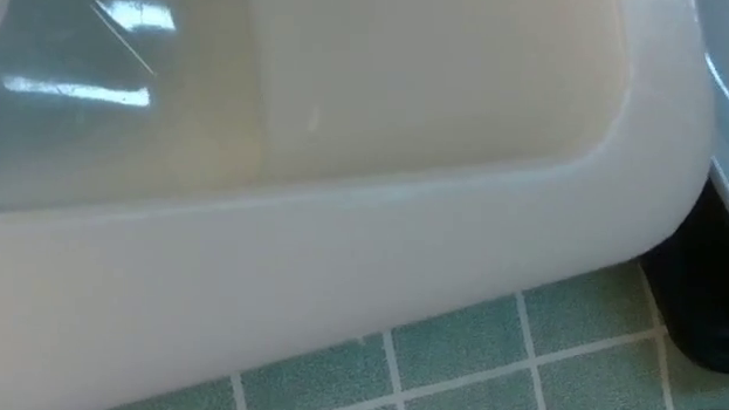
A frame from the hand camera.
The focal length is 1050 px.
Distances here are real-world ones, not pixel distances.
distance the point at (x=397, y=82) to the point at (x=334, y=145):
36mm
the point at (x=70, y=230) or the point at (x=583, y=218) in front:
the point at (x=70, y=230)
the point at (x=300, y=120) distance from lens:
293mm
